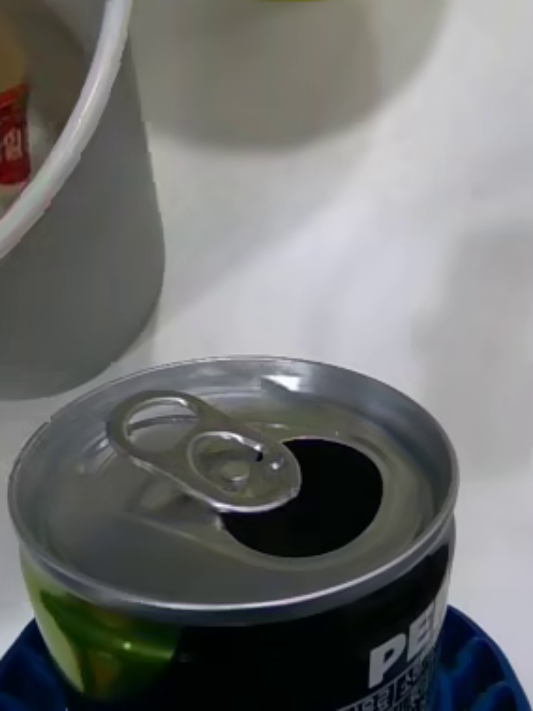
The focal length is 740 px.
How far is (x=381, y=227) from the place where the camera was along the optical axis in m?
0.401

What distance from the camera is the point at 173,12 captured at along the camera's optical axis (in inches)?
16.71

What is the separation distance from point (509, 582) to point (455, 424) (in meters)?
0.083

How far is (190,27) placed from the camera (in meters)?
0.423

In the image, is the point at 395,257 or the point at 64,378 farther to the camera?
the point at 395,257

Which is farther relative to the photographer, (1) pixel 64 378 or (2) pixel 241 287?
(2) pixel 241 287

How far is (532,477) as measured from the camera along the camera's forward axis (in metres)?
0.376

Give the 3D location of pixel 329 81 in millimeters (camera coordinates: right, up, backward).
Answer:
(35, 154, -416)

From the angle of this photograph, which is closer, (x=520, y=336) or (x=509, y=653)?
(x=509, y=653)

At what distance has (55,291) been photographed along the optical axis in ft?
0.736

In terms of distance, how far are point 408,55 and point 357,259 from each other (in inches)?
4.90

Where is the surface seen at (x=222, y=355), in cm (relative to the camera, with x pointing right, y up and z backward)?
(-2.3, 0.0, -38.7)

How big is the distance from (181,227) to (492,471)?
20.8 cm

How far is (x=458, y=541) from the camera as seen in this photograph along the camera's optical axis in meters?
0.371

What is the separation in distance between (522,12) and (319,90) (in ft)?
0.414

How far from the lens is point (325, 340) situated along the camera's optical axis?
390 mm

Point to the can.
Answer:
(243, 589)

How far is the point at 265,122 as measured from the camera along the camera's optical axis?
41.2 centimetres
